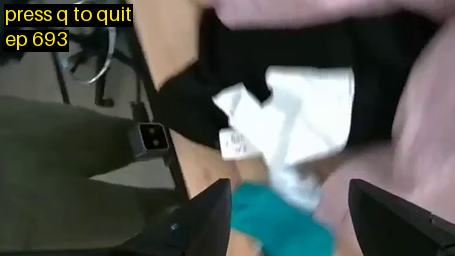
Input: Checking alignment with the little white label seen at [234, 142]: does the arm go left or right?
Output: left
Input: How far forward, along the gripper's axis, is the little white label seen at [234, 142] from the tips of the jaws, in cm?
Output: 21.3
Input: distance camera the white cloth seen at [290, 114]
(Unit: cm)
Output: 27.8
